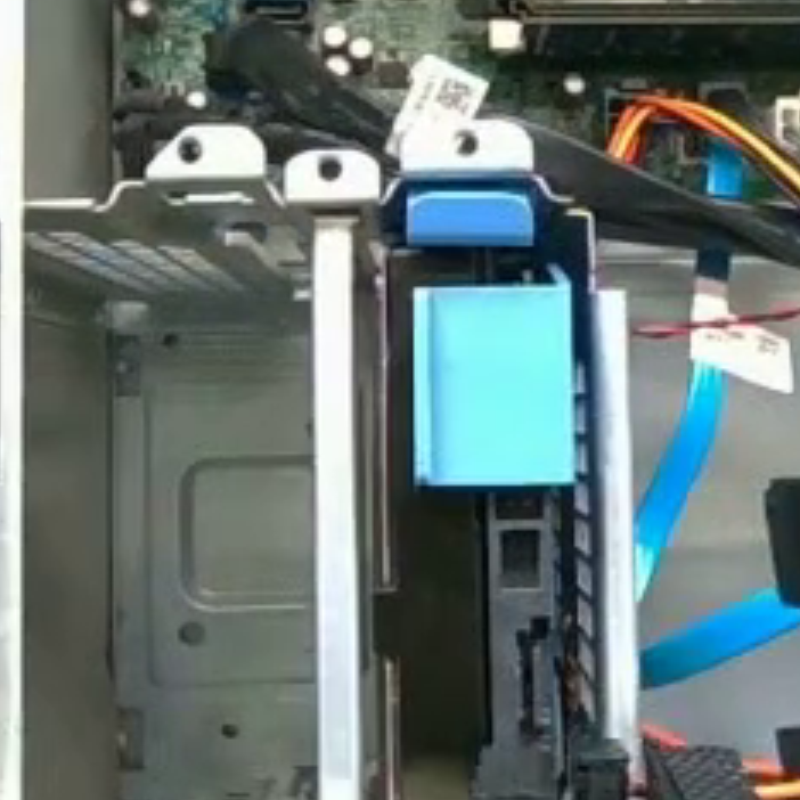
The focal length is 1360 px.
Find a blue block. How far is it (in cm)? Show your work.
Location: (497, 343)
Opposite edges: (495, 288), (495, 487)
Size in the image = 487 - 288 = 199 px
Actual size: about 2.6 cm
Distance = focal length * actual size / size in the image = 1360 * 2.6 / 199 = 17.8 cm
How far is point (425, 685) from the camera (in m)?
0.179
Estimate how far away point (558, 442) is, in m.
0.178
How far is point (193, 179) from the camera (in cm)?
17.8
